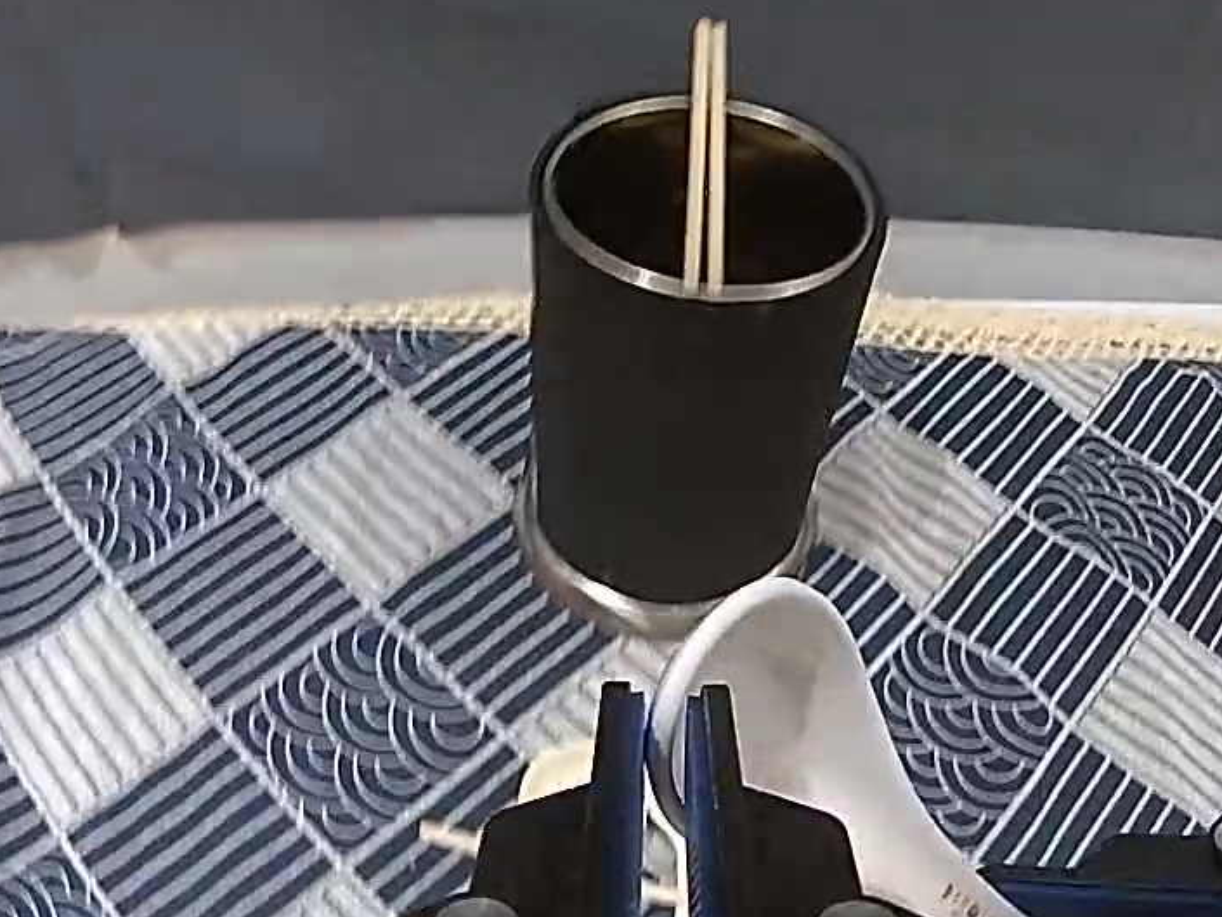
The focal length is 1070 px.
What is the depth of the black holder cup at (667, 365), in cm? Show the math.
Physical size ≈ 9.4 cm
Opposite edges: (530, 359), (842, 373)
Size in pixels = √((842 − 530)² + (373 − 359)²) = 312 px
Depth = focal length × physical size / size in pixels = 1070 × 9.4 / 312 = 32.2 cm
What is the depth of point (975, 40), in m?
0.459
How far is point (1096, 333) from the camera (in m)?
0.516
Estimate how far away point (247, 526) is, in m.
0.403
